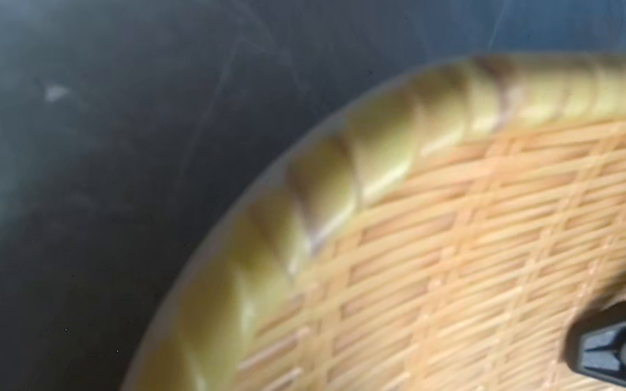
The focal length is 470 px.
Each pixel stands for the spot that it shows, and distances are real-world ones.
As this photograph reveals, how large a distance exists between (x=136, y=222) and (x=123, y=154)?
0.036 feet

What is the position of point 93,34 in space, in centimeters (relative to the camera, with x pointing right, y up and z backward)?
(-3.2, 2.1, -6.9)

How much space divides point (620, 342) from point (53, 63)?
15.6cm

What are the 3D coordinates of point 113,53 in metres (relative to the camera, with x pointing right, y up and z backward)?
(-0.030, 0.019, -0.071)

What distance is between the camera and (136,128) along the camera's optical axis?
0.08m

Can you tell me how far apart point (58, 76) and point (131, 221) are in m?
0.02

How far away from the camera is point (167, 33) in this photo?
7.7cm

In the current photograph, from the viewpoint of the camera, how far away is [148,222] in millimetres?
80

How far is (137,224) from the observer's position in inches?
3.11

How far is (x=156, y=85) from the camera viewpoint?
0.08 meters

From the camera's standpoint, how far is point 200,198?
0.286 feet

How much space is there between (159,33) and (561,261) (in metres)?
0.11

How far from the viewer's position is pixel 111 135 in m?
0.07

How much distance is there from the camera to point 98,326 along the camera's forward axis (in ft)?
0.25

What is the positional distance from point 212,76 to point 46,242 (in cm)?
3.7

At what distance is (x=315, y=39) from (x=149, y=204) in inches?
1.84

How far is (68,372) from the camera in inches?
2.93

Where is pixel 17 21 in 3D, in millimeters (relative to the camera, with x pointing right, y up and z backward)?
(-38, 21, -62)
